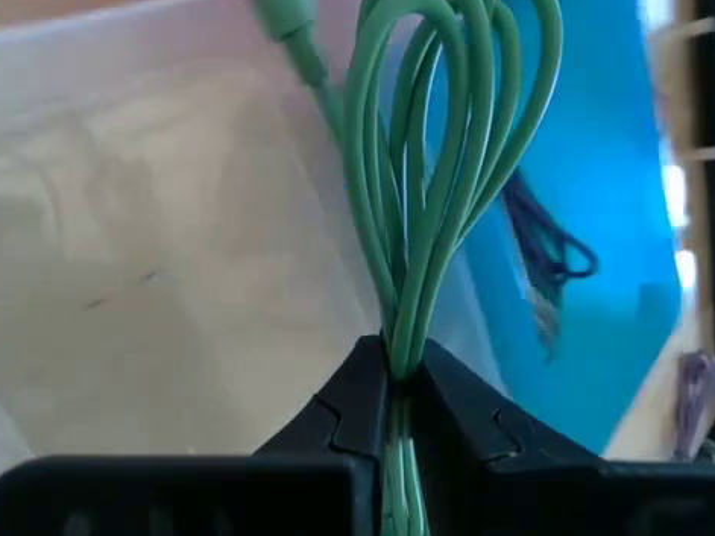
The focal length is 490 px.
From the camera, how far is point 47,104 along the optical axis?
12.8 cm

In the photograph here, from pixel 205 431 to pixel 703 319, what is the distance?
1.696ft

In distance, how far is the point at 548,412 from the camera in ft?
0.761

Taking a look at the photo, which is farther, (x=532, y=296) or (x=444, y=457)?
(x=532, y=296)

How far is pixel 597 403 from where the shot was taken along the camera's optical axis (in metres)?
0.233

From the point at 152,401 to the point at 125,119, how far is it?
0.085 m

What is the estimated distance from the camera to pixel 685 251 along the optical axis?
45.0cm

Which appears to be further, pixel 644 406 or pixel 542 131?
pixel 644 406

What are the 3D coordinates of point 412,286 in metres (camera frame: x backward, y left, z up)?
(-0.092, -0.010, -0.003)

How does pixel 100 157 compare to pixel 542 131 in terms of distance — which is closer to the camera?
pixel 100 157

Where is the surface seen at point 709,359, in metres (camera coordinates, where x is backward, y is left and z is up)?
(-0.476, -0.340, -0.088)

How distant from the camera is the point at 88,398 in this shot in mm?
138

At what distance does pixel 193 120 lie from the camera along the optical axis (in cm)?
15.3

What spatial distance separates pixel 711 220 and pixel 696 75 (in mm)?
139

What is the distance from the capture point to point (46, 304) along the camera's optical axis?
0.427ft

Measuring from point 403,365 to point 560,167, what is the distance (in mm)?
203

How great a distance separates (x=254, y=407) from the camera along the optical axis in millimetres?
173

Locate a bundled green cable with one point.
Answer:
[448,148]
